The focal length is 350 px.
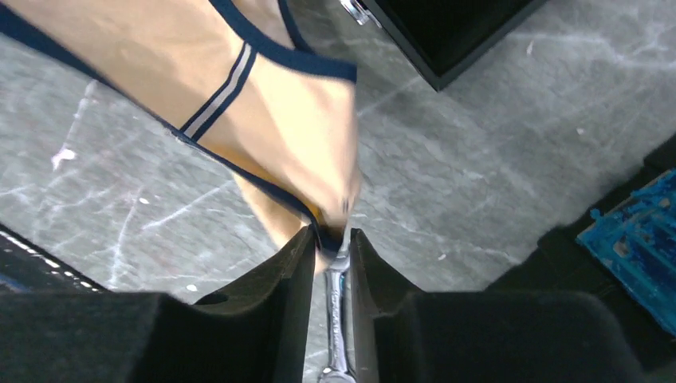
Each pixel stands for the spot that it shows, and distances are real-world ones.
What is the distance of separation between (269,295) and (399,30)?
160 millimetres

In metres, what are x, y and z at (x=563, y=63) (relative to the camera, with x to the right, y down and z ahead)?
(0.160, -0.092, 0.250)

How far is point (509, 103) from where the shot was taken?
0.868 feet

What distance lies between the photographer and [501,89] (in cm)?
26.2

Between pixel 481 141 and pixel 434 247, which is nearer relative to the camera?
pixel 481 141

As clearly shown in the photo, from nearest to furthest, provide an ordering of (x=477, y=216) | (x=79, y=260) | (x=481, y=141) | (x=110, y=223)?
(x=481, y=141) → (x=477, y=216) → (x=110, y=223) → (x=79, y=260)

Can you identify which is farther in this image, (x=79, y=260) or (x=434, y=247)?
(x=79, y=260)

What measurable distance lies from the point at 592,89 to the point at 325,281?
27.9cm

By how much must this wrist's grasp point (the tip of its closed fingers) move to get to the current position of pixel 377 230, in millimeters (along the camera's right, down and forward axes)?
(36, 19, 172)

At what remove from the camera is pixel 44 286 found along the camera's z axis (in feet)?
1.290

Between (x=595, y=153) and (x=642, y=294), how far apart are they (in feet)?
0.425

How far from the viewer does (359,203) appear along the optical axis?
31.2 cm

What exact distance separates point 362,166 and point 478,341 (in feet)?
0.884

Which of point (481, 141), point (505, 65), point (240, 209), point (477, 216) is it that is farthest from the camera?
point (240, 209)

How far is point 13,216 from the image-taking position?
0.359 metres

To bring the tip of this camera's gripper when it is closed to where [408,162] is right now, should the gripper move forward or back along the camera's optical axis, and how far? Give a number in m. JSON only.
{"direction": "forward", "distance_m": 0.142}

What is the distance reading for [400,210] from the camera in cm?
31.0

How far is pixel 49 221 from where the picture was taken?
1.171 feet

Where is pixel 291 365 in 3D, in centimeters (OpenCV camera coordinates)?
(-1.2, 4.1, 8.0)

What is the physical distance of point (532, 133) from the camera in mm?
272

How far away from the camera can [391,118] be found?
279 millimetres

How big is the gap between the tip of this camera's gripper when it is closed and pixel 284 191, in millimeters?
29

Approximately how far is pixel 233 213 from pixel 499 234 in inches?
9.69

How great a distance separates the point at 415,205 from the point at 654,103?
19.1 centimetres

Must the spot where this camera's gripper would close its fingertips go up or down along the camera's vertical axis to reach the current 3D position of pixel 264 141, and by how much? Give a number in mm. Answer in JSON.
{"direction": "up", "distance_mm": 40}

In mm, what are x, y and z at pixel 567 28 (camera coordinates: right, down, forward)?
(157, -113, 241)

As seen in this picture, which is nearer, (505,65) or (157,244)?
(505,65)
